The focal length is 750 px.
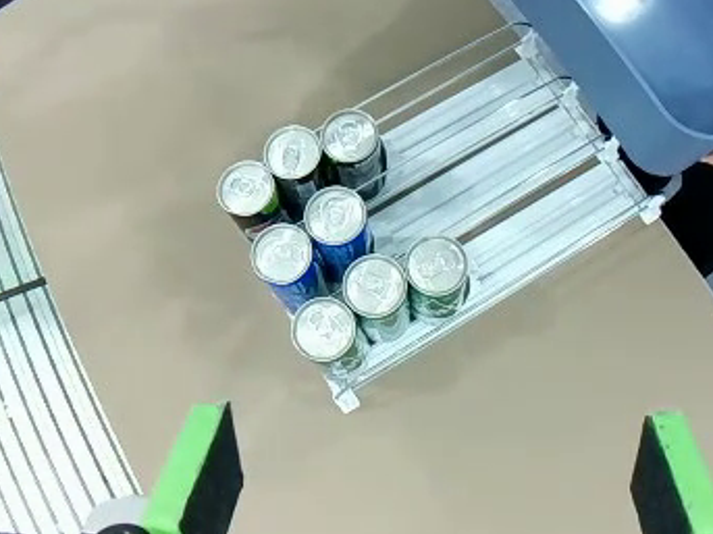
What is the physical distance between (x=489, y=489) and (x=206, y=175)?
436mm

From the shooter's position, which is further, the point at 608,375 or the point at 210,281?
the point at 210,281

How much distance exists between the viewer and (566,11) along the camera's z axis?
0.493 metres

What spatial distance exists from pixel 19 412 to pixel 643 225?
0.778 m

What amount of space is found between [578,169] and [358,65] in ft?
0.879

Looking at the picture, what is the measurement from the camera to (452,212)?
29.41 inches

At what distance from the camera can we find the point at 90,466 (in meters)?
0.855

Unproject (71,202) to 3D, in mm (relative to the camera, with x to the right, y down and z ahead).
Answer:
(-323, -69, 803)

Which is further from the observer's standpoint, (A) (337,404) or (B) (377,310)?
(A) (337,404)

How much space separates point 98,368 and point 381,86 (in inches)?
16.86

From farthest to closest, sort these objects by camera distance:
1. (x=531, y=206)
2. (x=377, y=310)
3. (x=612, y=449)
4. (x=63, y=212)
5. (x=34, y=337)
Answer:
(x=34, y=337), (x=63, y=212), (x=531, y=206), (x=612, y=449), (x=377, y=310)

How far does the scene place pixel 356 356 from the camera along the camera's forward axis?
654mm

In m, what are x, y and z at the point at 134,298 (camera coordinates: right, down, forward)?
(-0.235, 0.034, 0.765)

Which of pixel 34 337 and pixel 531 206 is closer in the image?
pixel 531 206

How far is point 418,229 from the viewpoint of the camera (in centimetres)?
74.6

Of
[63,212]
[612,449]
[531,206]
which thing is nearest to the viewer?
[612,449]

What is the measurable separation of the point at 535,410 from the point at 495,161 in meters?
0.257

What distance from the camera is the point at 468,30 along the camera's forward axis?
80.9 cm

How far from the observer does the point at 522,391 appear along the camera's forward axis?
2.289 ft

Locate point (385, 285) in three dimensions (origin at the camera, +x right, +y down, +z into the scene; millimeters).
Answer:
(23, 15, 596)

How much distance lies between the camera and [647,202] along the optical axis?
72.3cm

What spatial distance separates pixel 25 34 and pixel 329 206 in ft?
1.782

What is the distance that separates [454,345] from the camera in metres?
0.717
